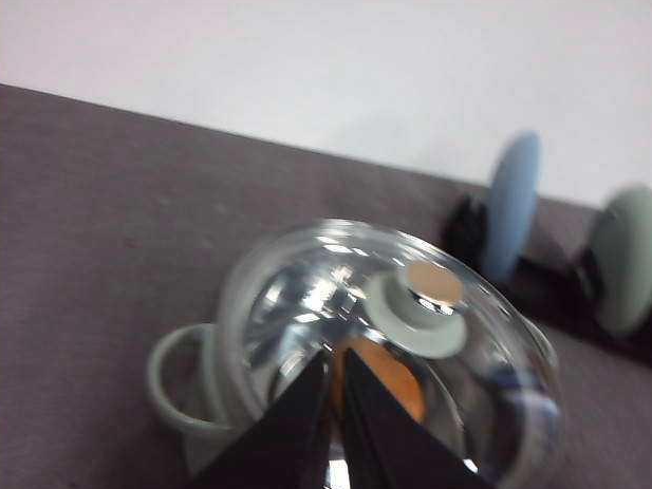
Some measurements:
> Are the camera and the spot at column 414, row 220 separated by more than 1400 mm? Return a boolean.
false
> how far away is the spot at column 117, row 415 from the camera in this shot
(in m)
approximately 0.373 m
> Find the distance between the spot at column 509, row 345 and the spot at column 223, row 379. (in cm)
approximately 22.9 cm
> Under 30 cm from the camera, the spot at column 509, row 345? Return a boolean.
false
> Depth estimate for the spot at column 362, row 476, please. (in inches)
approximately 3.4 in
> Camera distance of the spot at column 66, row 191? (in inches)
approximately 21.5 in
